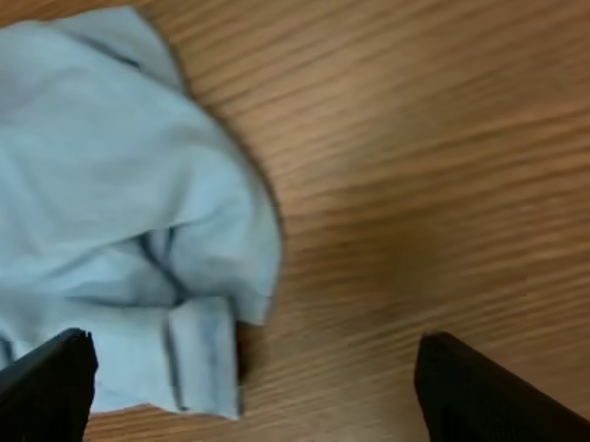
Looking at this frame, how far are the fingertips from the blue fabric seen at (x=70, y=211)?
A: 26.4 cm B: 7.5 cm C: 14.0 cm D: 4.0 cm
C
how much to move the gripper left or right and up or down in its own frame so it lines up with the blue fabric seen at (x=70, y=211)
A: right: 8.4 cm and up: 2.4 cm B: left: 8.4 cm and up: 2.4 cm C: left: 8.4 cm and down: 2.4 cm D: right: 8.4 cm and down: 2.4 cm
C
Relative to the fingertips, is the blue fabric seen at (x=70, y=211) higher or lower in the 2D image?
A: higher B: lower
A
